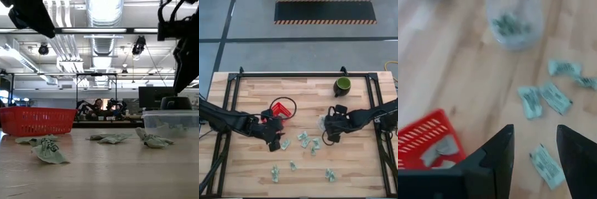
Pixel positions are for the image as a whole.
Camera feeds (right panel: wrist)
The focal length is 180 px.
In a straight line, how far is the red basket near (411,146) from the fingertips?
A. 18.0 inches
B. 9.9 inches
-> B
